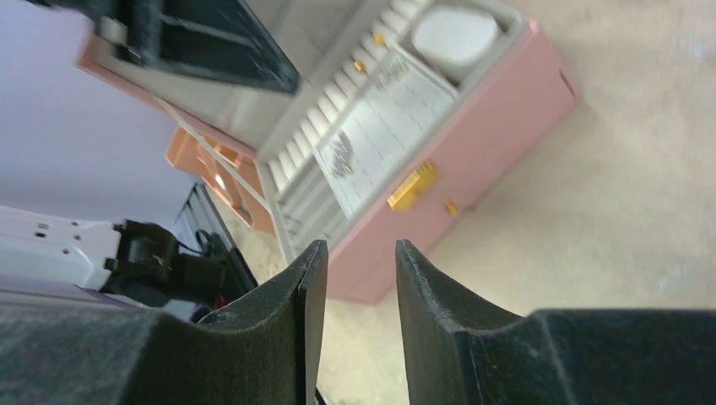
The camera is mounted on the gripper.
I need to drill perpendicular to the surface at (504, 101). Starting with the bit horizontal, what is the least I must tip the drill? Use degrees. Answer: 1
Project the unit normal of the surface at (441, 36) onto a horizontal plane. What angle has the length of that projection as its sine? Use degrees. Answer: 1
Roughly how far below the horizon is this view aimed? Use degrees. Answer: 40
